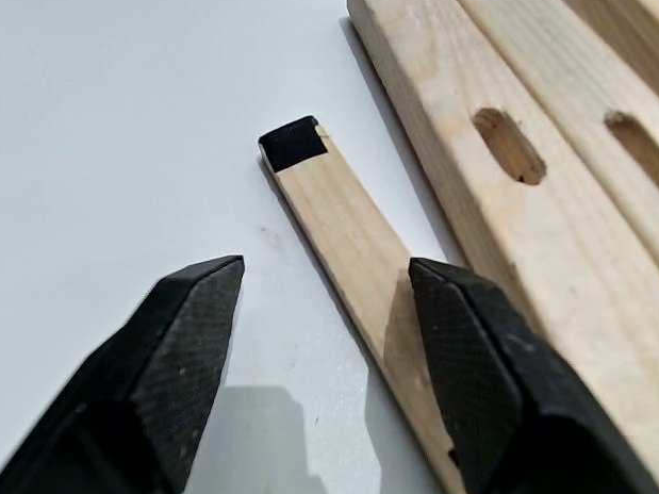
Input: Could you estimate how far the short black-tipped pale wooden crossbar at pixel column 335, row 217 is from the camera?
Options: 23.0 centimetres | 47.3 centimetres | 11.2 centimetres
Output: 11.2 centimetres
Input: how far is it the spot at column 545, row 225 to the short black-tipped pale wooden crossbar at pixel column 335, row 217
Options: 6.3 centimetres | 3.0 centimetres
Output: 6.3 centimetres
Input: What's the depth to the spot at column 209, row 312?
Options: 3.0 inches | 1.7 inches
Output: 3.0 inches
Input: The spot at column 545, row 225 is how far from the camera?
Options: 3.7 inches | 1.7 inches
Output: 3.7 inches
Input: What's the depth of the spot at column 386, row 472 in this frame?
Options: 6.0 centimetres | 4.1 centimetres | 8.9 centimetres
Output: 8.9 centimetres
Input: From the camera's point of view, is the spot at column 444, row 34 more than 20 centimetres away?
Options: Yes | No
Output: No
